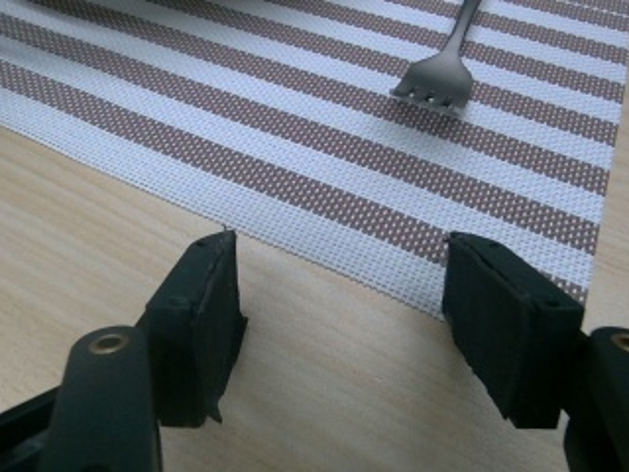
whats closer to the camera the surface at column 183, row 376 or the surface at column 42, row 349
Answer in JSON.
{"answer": "surface at column 183, row 376"}
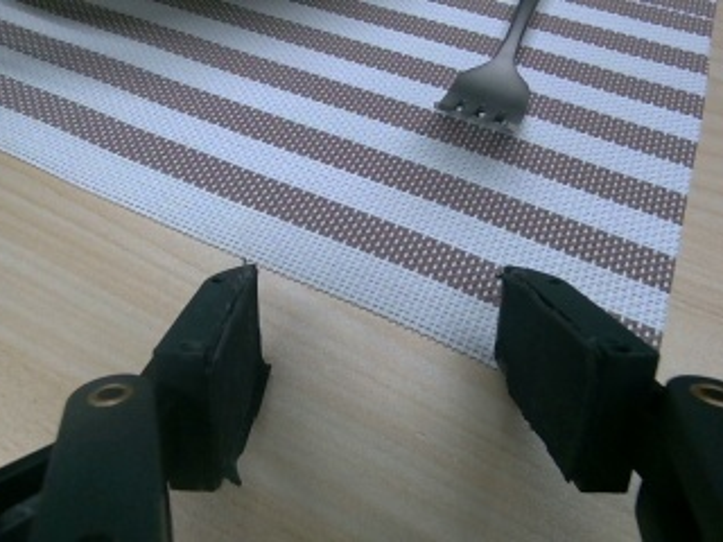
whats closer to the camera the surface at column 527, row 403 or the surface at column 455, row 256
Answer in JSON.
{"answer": "surface at column 527, row 403"}
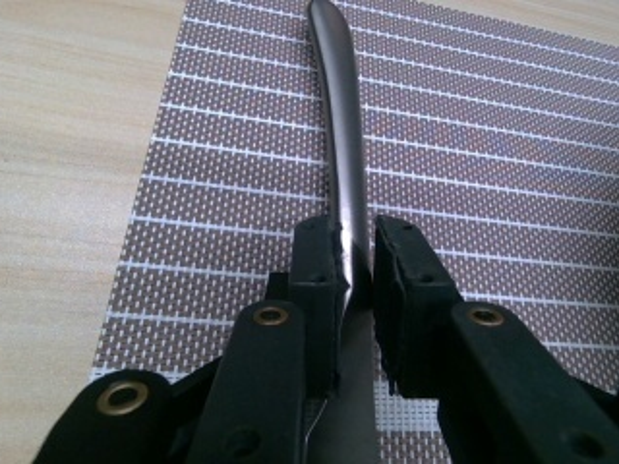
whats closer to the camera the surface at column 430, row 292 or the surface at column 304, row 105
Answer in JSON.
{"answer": "surface at column 430, row 292"}
